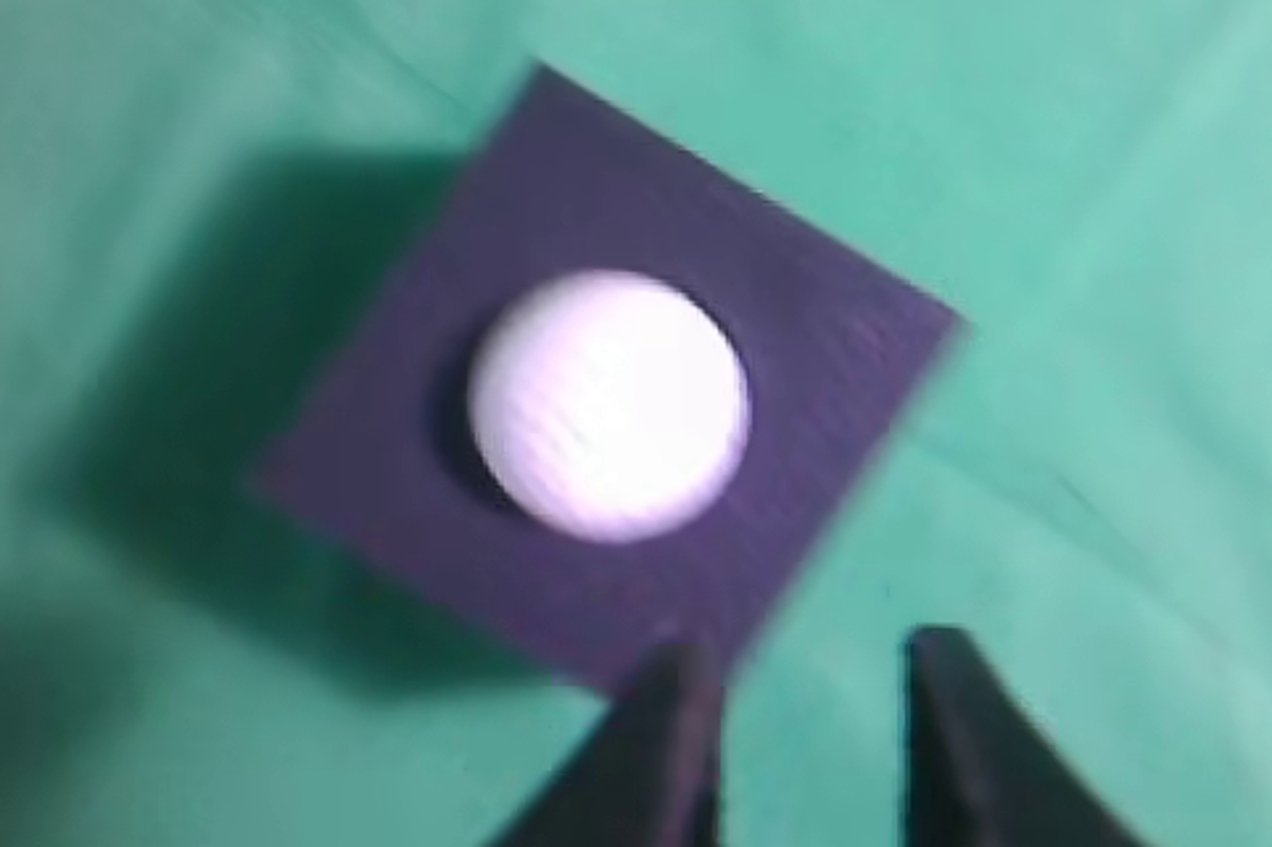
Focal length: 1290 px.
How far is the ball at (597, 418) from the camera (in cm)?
20.4
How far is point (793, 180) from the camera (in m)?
0.30
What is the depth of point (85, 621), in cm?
29.5
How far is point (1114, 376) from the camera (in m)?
0.29
